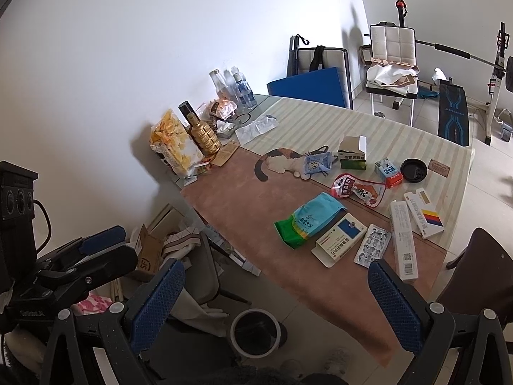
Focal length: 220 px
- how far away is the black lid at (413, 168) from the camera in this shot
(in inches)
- 23.1 inches
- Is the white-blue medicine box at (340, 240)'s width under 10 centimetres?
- yes
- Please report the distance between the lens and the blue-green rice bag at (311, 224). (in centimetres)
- 56.2 centimetres
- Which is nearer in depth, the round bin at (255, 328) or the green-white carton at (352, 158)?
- the green-white carton
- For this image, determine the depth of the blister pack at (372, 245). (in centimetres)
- 50.6 centimetres
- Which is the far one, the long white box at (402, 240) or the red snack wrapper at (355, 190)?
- the red snack wrapper
